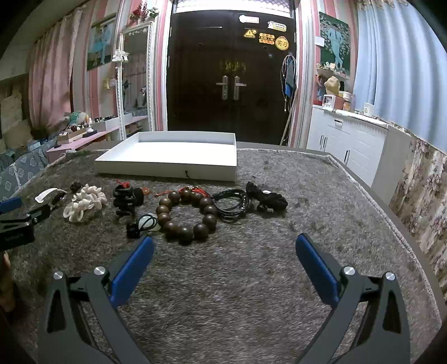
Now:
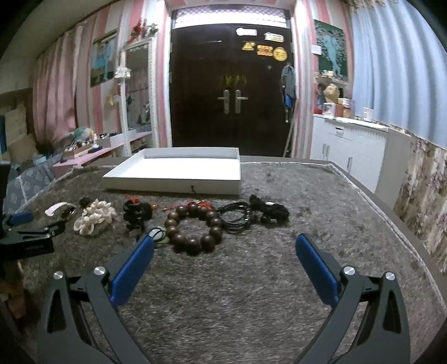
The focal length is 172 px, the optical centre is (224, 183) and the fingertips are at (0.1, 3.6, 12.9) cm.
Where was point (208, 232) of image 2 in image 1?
[202, 220]
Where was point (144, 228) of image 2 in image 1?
[135, 215]
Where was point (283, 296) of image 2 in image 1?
[280, 292]
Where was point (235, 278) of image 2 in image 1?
[229, 271]
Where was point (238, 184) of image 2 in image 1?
[234, 170]
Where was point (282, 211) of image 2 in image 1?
[280, 201]
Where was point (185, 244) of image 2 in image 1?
[177, 233]
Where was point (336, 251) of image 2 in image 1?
[334, 246]
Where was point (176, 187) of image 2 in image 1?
[170, 172]
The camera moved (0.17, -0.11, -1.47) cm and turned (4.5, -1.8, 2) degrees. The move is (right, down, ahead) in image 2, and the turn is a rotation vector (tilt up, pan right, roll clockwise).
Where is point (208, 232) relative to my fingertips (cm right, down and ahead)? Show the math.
In image 1: (202, 220)
Lens distortion: small
Without the rotation = (202, 220) rotated by (-4.5, 1.8, -2) degrees = (209, 235)
Shift in y = 235 − 232 = 3 px, too small to triangulate
Depth by eye ≈ 23.1 cm
Right of the camera = (x − centre x) × depth / focal length = (208 − 224) × 23.1 / 172 = -2.1 cm
Down from the camera = (y − centre y) × depth / focal length = (232 − 183) × 23.1 / 172 = 6.6 cm
From the fingertips = (right, down, depth) − fingertips = (-2.1, 6.6, 23.1) − (0.1, 3.6, 12.9) = (-2.2, 3.0, 10.2) cm
Between the fingers? no
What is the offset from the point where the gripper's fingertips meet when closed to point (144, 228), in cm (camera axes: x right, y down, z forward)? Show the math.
In image 1: (135, 215)
Lens distortion: too large to triangulate
Depth by eye ≈ 24.5 cm
Right of the camera ≈ -12.5 cm
Down from the camera ≈ 7.1 cm
From the fingertips = (right, down, depth) − fingertips = (-12.5, 7.1, 24.5) − (0.1, 3.6, 12.9) = (-12.6, 3.5, 11.6) cm
Between the fingers? no
